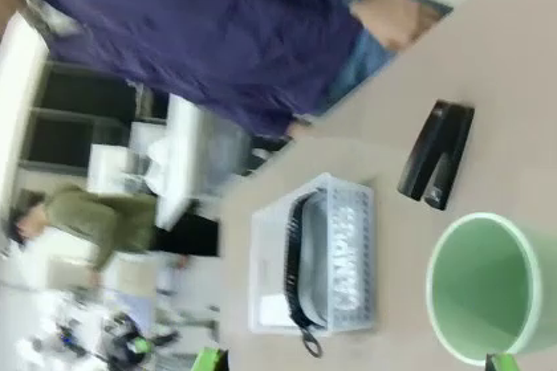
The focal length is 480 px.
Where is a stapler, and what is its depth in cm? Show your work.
Pixel: (435, 155)
Edges: (420, 200), (453, 103)
Size in the image = √((453 − 420)² + (200 − 103)²) = 102 px
Actual size ≈ 11.0 cm
Depth = focal length × actual size ÷ size in the image = 480 × 11.0 ÷ 102 = 51.8 cm
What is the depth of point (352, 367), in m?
0.657
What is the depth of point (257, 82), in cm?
76.8
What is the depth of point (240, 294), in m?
1.106
